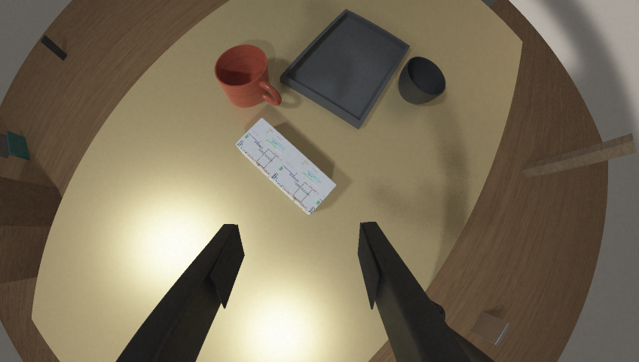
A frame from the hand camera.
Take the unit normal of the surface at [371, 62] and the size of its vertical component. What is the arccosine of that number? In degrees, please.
0
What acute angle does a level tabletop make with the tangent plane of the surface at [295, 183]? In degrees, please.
0
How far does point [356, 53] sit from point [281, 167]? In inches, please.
11.0
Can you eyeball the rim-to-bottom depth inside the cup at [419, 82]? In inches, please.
2.4
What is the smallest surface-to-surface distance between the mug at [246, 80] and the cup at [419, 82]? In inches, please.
8.3
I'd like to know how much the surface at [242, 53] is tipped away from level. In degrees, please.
89
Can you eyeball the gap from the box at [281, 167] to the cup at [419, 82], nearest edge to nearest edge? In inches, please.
8.4
